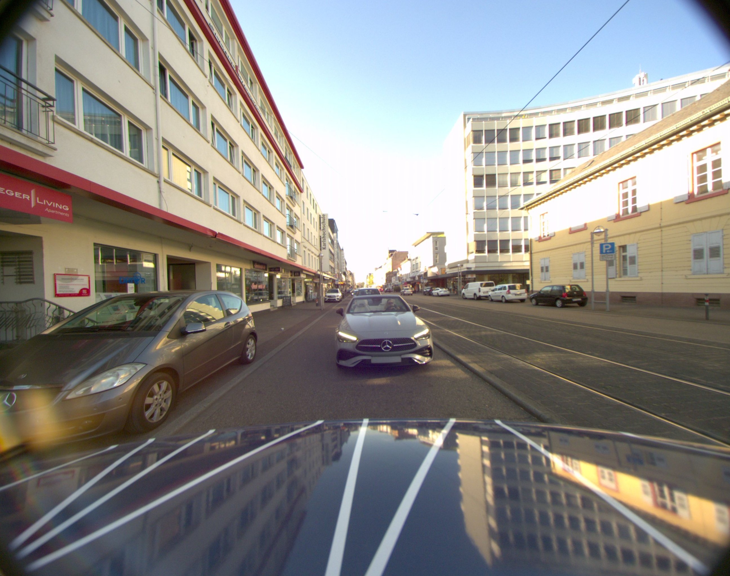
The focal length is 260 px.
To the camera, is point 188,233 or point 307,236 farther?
point 307,236

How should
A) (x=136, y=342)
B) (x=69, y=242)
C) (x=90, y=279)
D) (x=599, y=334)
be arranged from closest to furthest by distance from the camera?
(x=136, y=342), (x=69, y=242), (x=90, y=279), (x=599, y=334)

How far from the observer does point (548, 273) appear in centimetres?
2256

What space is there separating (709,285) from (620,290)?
13.8ft

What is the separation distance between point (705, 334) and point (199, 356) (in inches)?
529

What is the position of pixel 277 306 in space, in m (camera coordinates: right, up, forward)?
(-6.98, -1.22, 20.17)

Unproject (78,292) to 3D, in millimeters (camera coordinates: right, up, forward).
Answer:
(-6609, -45, 5893)

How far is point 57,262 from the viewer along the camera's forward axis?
5.51m

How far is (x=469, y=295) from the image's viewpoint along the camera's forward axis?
29198mm

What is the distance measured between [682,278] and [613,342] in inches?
472

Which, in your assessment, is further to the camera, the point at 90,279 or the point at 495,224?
the point at 495,224

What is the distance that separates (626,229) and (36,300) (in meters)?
25.4

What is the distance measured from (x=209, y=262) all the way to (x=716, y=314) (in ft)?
72.2

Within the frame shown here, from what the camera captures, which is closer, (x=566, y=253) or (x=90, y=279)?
(x=90, y=279)

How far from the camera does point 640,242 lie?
1512 cm

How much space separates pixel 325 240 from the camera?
43840mm

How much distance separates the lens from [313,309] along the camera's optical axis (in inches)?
824

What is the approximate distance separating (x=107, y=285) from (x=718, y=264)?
81.6ft

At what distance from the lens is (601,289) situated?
1767cm

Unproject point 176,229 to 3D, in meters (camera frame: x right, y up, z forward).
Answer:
(-5.07, 1.64, 6.82)

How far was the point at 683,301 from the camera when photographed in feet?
43.2

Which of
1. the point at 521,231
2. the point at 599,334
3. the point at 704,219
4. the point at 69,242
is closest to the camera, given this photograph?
the point at 69,242

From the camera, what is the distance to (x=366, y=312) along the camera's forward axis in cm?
770
